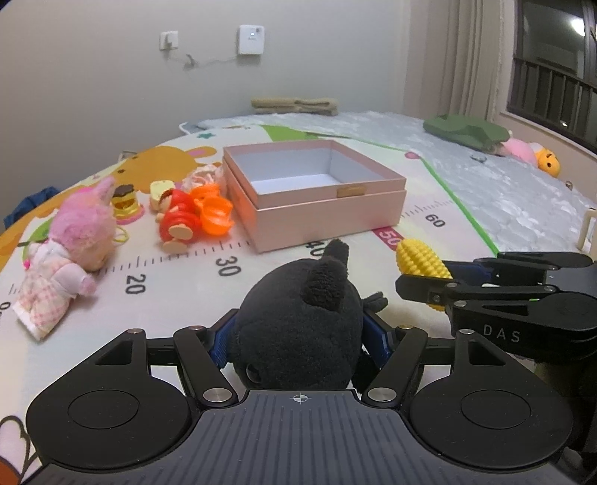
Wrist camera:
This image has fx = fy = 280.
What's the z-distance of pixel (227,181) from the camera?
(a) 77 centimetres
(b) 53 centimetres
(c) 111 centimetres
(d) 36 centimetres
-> d
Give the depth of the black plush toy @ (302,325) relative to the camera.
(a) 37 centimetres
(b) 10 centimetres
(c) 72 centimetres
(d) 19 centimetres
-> b
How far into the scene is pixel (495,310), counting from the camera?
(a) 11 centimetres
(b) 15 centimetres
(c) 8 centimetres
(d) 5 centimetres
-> a
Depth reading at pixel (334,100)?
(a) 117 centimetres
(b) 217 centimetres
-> a
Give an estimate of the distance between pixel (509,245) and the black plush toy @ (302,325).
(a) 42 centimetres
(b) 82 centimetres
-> a
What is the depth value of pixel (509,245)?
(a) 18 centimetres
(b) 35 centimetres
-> b
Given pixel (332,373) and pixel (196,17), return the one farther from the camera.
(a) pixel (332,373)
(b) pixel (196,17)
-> b
